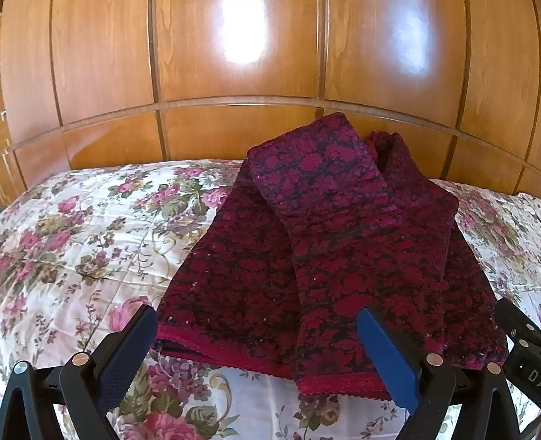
What distance is the bed @ (58, 245) from the camera at? Answer in a sentence.
It's 303 mm away.
the camera and the spot at (332, 233) less than 100 mm apart?
no
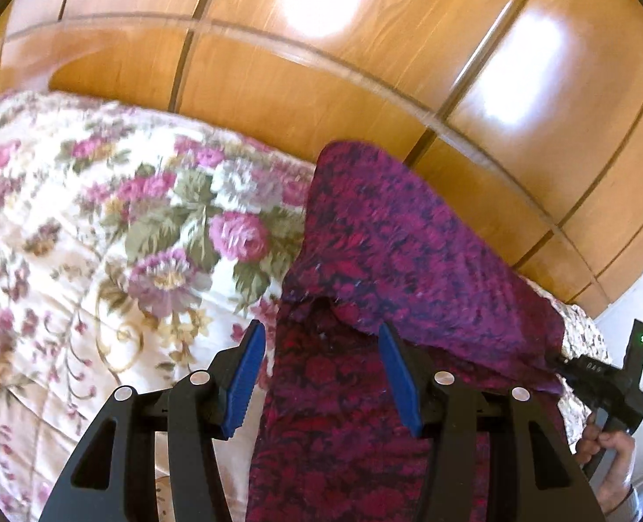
What distance is the glossy wooden headboard @ (366, 76) from the camera at? Answer in a sentence.
It's 305 mm away.
the camera and the floral bedspread @ (103, 239) less than 100 mm apart?
no
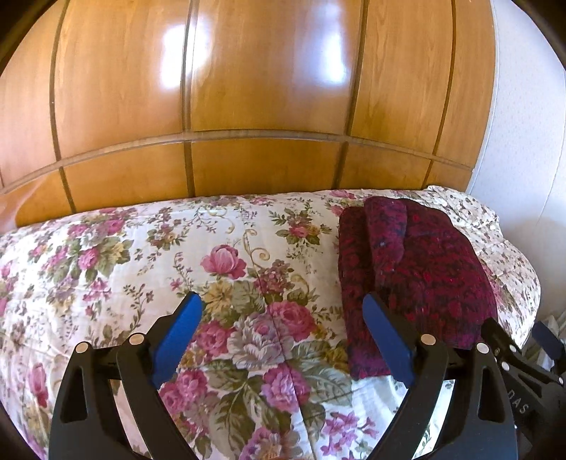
What distance is the dark red patterned garment @ (414, 276) from the camera at? Answer in a sentence.
It's 161 mm away.
the camera and the spot at (170, 287) less than 500 mm apart?
yes
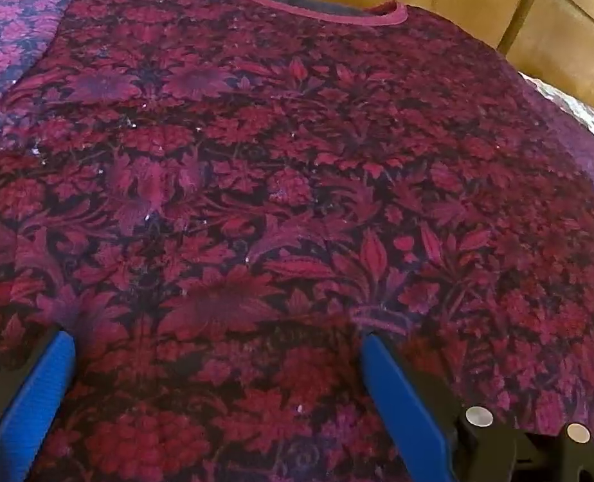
What distance is the spot at (106, 155) from the camera at? Answer in a sentence.
It's 137 mm away.
the camera and the spot at (14, 27) less than 84 mm apart?
no
